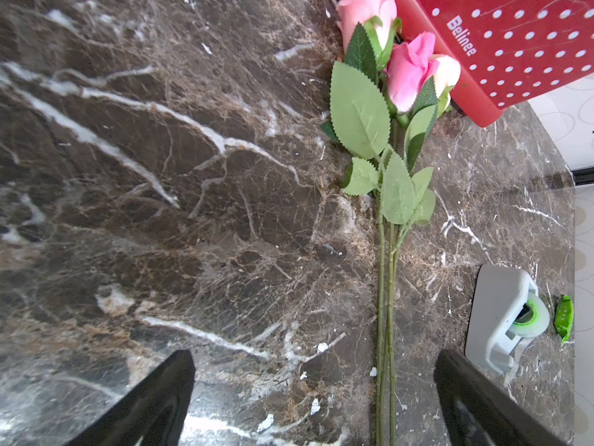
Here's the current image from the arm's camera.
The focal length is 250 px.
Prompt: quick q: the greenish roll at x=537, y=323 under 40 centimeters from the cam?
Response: yes

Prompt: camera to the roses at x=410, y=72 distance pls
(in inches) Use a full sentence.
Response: Measured from the camera, the roses at x=410, y=72 is 8.2 inches away.

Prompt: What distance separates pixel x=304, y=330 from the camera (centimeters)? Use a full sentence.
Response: From where the picture was taken, pixel x=304, y=330 is about 18.9 centimeters away.

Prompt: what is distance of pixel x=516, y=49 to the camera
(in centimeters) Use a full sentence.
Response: From the lens, pixel x=516, y=49 is about 22.7 centimeters away.

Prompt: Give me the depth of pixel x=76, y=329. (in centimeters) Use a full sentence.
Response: Pixel x=76, y=329 sits 12.9 centimeters from the camera.

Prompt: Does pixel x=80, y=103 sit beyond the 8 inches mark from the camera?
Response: no

